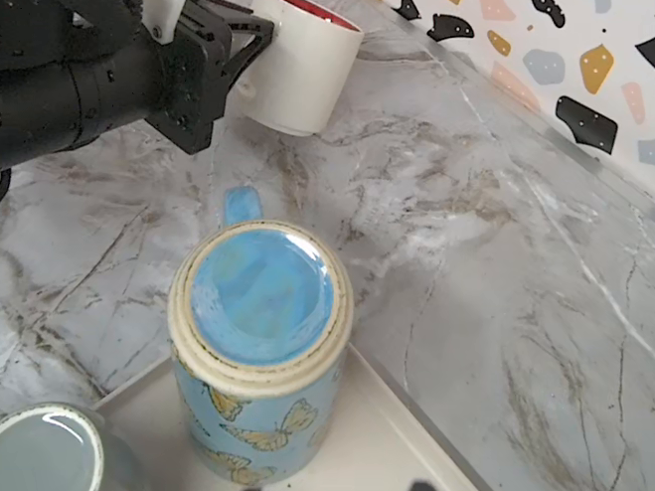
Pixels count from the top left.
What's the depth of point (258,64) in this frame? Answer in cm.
44.4 cm
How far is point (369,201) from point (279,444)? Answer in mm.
205 mm
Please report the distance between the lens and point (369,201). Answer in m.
0.494 m
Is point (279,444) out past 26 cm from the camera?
Yes
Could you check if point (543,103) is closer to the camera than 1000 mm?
Yes
